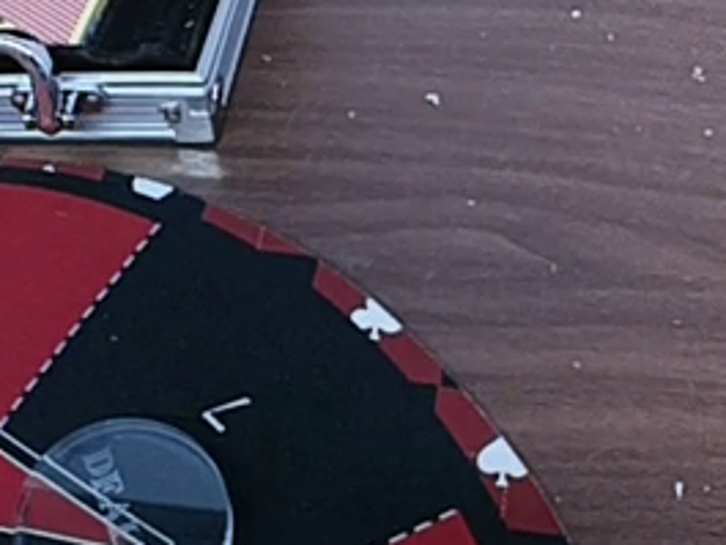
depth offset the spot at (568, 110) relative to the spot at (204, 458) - 3.8in
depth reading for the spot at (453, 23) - 14.9in
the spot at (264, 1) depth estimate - 15.3in
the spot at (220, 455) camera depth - 10.1in
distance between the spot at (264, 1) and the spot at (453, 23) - 3.2in
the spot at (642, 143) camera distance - 13.2in
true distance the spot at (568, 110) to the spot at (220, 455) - 7.4in
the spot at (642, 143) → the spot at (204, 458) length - 7.8in
